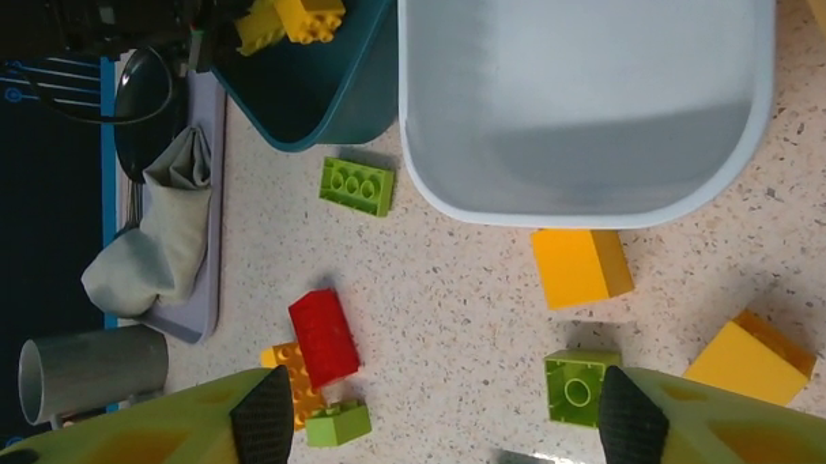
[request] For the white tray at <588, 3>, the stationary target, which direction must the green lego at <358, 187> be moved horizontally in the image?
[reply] right
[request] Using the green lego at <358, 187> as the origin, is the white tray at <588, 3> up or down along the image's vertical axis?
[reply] up
